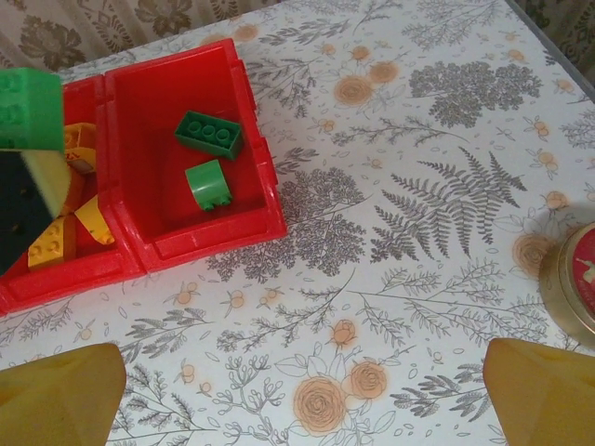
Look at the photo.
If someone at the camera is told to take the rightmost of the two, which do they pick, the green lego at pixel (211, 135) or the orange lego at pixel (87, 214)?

the green lego

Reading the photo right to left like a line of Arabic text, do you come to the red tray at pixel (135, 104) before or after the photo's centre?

after

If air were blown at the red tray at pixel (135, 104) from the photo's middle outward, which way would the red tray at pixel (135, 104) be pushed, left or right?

left

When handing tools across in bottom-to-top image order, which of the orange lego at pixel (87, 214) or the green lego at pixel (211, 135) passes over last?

the green lego

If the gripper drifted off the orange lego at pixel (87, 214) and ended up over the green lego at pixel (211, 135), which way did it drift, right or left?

right

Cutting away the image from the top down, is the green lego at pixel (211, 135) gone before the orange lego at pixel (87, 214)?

yes

